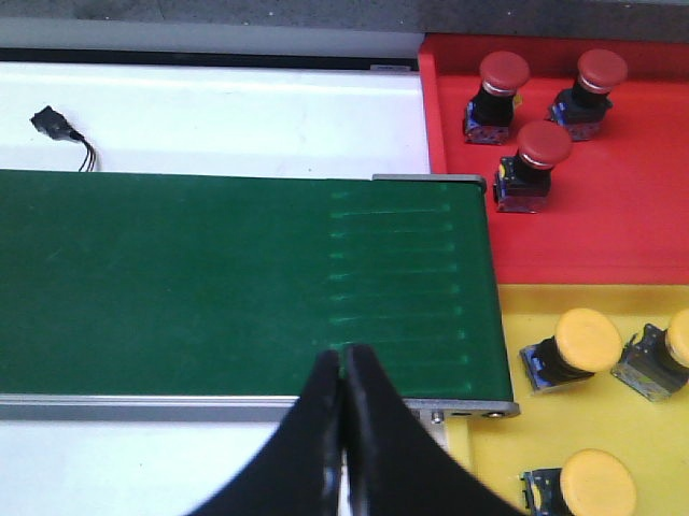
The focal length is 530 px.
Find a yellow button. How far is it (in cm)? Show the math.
Position in the image: (596, 484)
Opposite edges: (560, 482), (633, 482)
Apparent size = 633 - 560 = 73 px
Physical size ~ 3.7 cm
Depth = focal length * physical size / apparent size = 530 * 3.7 / 73 = 26.9 cm
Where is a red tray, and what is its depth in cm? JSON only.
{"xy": [614, 225], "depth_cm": 43.1}
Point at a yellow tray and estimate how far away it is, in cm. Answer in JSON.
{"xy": [601, 414], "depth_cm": 36.1}
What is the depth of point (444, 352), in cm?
30.9
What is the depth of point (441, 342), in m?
0.312
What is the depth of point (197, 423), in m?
0.351
